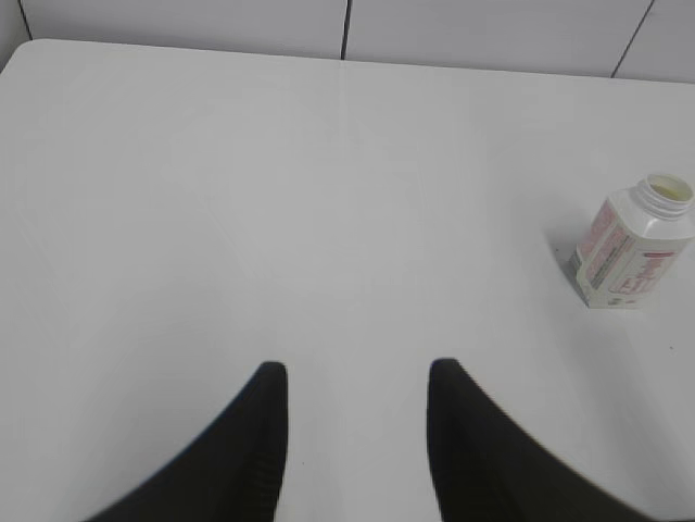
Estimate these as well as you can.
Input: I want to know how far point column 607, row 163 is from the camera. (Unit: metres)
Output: ~0.607 m
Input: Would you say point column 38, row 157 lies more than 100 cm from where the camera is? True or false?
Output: false
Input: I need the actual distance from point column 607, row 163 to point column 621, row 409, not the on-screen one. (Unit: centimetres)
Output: ~31.9 cm
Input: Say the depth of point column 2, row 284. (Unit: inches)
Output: ~16.0 in
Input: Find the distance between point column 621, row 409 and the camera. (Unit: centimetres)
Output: ~38.5 cm
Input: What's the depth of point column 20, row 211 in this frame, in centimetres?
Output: ~46.2 cm
